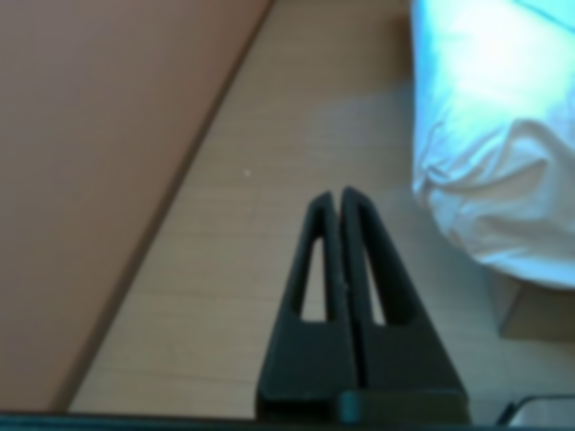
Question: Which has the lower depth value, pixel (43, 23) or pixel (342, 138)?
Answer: Pixel (43, 23)

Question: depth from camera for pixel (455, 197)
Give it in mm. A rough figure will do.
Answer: 506 millimeters

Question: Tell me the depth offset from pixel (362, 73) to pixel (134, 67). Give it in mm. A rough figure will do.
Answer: -639 millimeters

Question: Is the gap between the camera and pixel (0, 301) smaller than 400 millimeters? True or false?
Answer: False

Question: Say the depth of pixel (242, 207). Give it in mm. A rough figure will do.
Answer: 1159 millimeters

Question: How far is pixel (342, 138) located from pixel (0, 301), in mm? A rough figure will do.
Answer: 1044 millimeters

